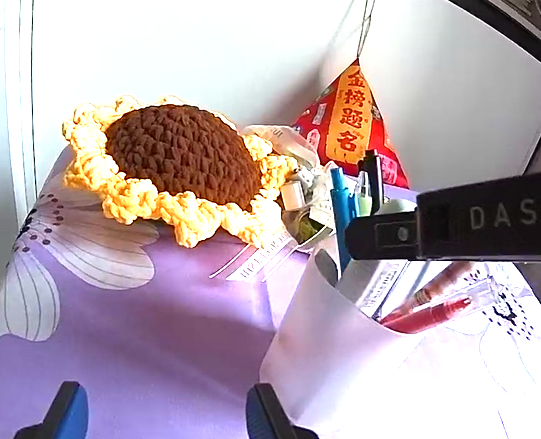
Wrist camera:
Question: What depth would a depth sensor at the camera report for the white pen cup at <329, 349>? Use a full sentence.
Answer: The camera is separated from the white pen cup at <329, 349> by 18.1 centimeters.

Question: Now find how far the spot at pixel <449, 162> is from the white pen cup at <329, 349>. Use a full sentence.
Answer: A string stretched from the white pen cup at <329, 349> to the spot at pixel <449, 162> would measure 75.9 centimeters.

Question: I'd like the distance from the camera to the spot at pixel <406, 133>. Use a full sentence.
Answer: The distance between the lens and the spot at pixel <406, 133> is 75.6 centimeters.

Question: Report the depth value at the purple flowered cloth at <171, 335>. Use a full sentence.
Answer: The purple flowered cloth at <171, 335> sits 23.9 centimeters from the camera.

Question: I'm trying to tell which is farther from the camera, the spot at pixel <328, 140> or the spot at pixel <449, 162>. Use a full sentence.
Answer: Comparing the spot at pixel <328, 140> with the spot at pixel <449, 162>, the object at greater depth is the spot at pixel <449, 162>.

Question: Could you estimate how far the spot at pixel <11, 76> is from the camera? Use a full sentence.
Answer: Seen from the camera, the spot at pixel <11, 76> lies at a depth of 49.1 centimeters.

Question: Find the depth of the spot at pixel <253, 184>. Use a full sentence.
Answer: From the viewpoint of this photo, the spot at pixel <253, 184> is 33.7 centimeters away.

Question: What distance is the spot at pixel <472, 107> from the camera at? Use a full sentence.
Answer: Along the camera's viewing axis, the spot at pixel <472, 107> is 75.0 centimeters out.

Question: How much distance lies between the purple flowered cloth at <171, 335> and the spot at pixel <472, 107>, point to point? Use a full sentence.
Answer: The spot at pixel <472, 107> lies at a distance from the purple flowered cloth at <171, 335> of about 77.4 centimeters.

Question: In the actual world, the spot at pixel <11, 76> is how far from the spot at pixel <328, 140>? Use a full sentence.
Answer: Measured point to point, the spot at pixel <11, 76> and the spot at pixel <328, 140> are 47.7 centimeters apart.

